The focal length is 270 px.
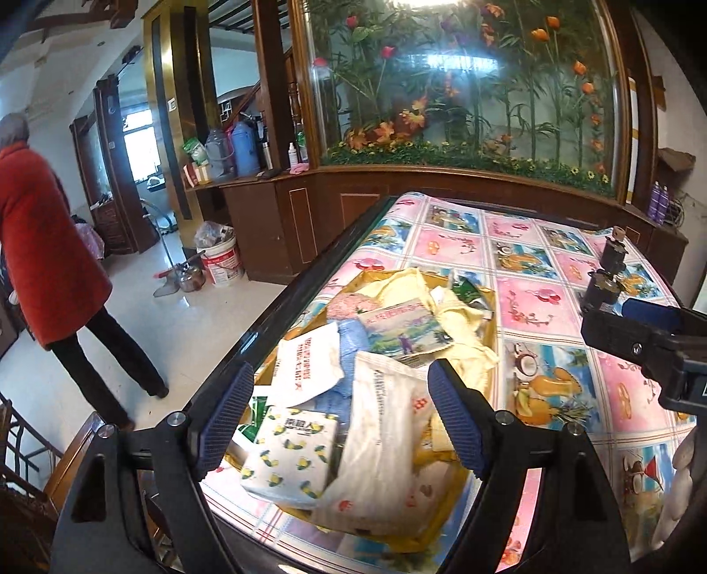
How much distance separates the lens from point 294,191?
4.868 ft

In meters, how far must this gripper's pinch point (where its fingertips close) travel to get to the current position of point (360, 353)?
0.071

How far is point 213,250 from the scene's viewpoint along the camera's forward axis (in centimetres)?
174.0

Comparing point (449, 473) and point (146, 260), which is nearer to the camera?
point (449, 473)

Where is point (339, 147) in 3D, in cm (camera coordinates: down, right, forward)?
(-81.2, -0.6, 140.5)

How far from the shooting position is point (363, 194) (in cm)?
143.0

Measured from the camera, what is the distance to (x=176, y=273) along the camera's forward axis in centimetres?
195.6

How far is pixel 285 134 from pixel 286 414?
1.660 meters

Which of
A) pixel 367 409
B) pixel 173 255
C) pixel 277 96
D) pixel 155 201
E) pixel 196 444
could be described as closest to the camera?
pixel 196 444

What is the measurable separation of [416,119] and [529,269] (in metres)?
1.097

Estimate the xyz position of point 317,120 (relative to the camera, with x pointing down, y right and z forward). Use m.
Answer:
(-0.959, -0.126, 1.331)

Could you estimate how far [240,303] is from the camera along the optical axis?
171.6cm

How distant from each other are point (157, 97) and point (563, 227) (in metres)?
2.579

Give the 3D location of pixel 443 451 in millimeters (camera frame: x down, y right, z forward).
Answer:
(122, 78, 168)

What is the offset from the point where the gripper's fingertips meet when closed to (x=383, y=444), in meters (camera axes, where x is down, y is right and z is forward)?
(0.059, 0.027, 0.014)

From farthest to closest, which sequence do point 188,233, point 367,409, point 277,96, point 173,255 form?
point 173,255
point 188,233
point 277,96
point 367,409

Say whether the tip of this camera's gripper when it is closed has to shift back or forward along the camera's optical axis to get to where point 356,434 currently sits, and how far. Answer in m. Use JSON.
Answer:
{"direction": "forward", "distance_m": 0.030}

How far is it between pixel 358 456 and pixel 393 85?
150.4 centimetres

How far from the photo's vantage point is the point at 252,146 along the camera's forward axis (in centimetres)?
147.3

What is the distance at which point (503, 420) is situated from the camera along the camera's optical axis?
0.066m

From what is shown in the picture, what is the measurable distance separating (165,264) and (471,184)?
9.049ft

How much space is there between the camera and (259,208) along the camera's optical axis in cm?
155.1

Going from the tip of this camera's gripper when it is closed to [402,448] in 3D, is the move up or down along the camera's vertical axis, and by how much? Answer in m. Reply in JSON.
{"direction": "down", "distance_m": 0.060}

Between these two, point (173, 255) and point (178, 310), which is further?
point (173, 255)

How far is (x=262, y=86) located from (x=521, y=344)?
1.723m

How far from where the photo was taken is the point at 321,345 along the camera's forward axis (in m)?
0.223
